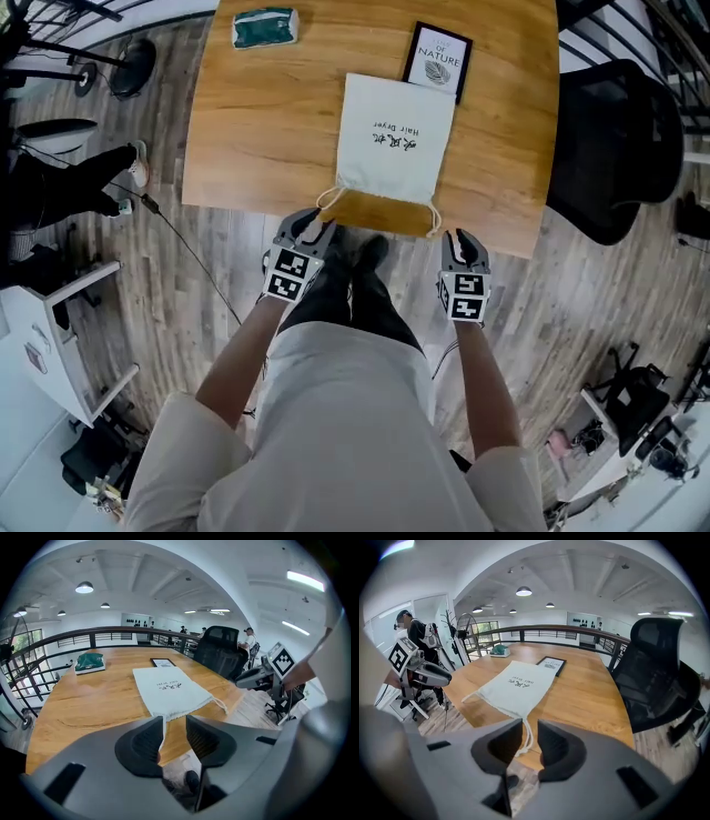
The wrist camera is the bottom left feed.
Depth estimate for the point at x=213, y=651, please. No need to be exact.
roughly 68cm
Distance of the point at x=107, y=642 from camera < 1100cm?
yes
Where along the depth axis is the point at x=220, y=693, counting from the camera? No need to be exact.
roughly 39cm
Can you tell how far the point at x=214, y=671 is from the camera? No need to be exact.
roughly 66cm
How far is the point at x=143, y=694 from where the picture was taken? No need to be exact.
roughly 27cm
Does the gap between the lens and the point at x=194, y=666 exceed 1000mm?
no
